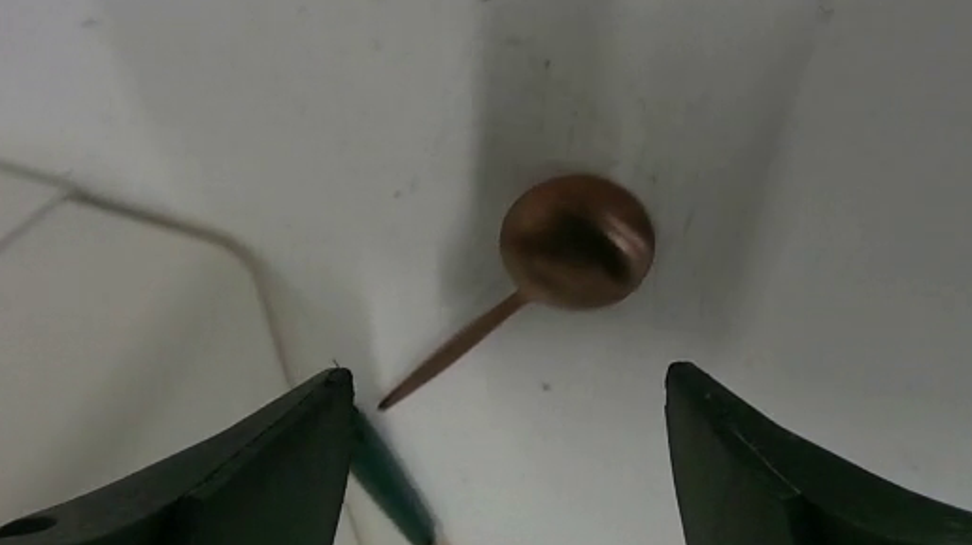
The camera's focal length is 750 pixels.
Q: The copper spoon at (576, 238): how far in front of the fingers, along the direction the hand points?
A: 17 millimetres.
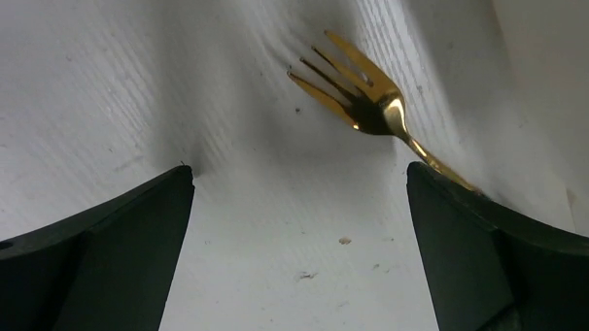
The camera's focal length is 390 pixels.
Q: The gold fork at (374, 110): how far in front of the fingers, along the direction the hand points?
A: 20 millimetres.
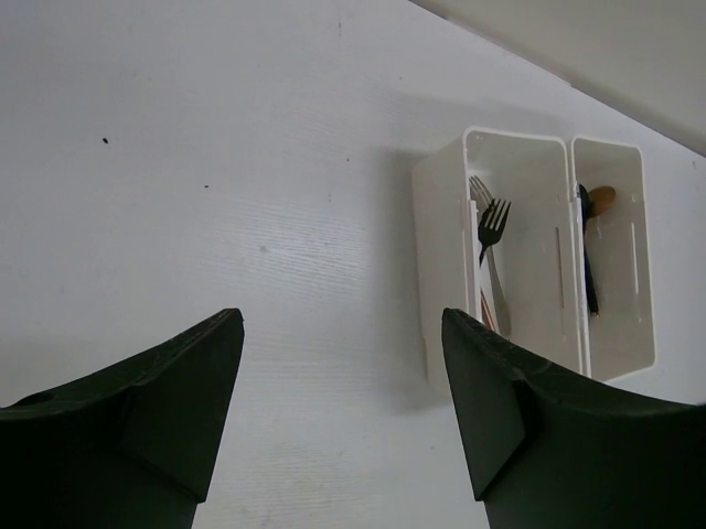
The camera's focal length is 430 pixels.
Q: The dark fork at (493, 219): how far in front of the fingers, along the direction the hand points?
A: 260 millimetres.
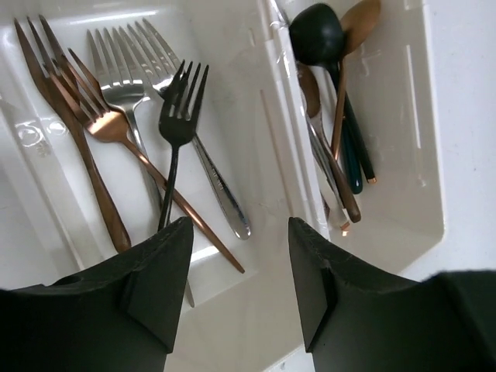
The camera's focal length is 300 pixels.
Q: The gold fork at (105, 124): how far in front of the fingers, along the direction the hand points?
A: 85 millimetres.
